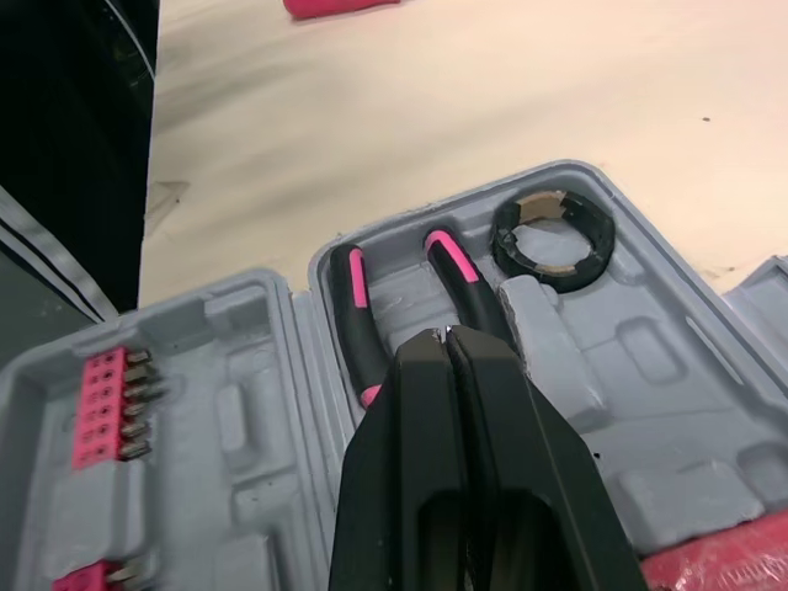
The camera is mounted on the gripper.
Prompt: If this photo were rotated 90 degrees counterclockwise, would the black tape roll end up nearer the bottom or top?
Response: top

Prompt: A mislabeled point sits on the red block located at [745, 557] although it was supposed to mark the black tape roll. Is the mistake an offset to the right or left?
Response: right

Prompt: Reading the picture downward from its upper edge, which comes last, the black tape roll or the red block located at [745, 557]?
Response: the red block

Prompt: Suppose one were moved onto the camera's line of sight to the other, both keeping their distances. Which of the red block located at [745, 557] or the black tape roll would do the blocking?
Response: the red block

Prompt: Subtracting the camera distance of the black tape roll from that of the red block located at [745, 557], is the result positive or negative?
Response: negative

